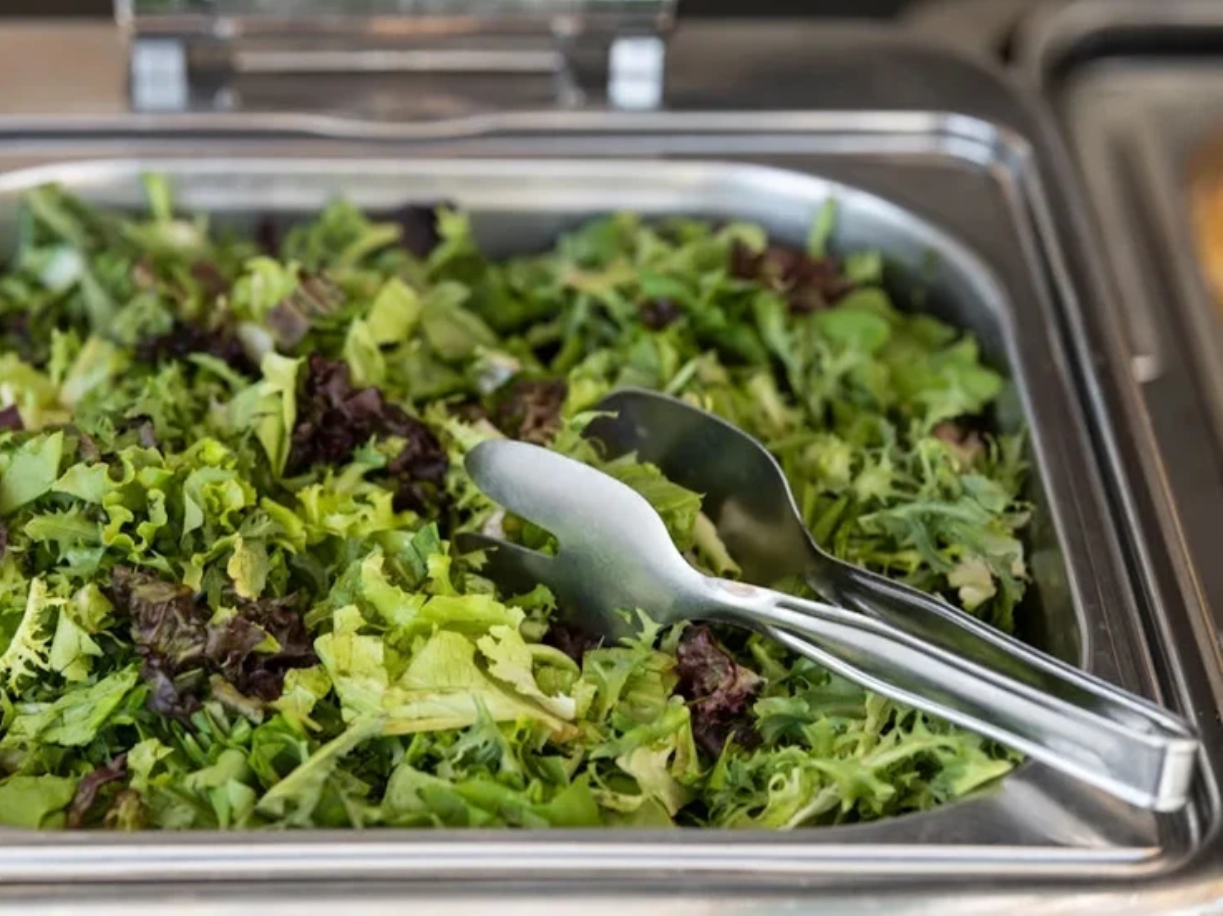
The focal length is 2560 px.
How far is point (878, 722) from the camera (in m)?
0.64
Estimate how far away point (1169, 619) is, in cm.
67.5
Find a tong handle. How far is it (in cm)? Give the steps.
Pixel: (984, 699)
Endpoints: (719, 596), (1190, 779)
Apparent size = √((1190 - 719)² + (779 - 596)²) = 505 px
Actual size ≈ 12.1 cm
Depth = focal length · actual size / apparent size = 2560 · 12.1 / 505 = 61.3 cm
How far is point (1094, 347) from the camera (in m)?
0.75
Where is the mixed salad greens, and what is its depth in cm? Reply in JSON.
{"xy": [317, 493], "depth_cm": 68.7}
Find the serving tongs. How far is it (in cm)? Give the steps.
Pixel: (828, 634)
Endpoints: (480, 445), (1192, 769)
Apparent size = √((1192 - 480)² + (769 - 445)²) = 782 px
Actual size ≈ 20.1 cm
Depth = focal length · actual size / apparent size = 2560 · 20.1 / 782 = 65.8 cm
